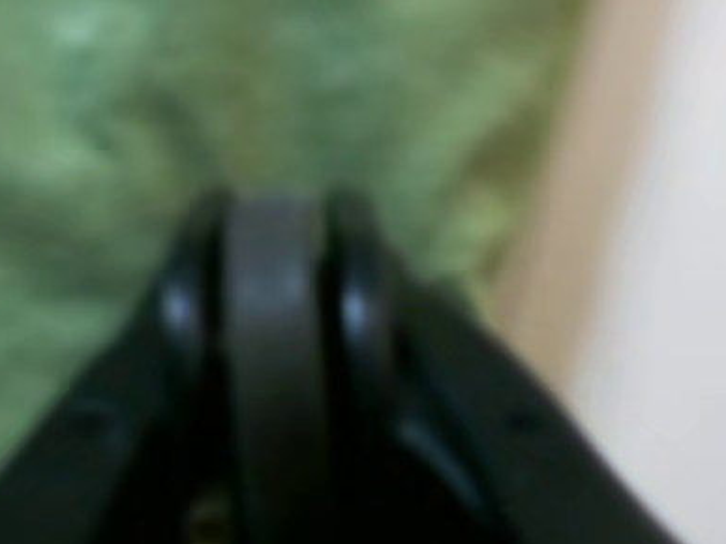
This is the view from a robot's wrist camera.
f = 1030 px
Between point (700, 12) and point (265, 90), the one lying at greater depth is point (700, 12).
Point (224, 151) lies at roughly 0.13 m from the camera.
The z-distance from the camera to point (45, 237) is 0.12 m.
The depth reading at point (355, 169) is 0.13 m.
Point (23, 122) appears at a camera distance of 0.13 m.
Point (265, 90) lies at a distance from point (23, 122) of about 0.03 m.
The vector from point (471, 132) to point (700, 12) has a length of 0.04 m.
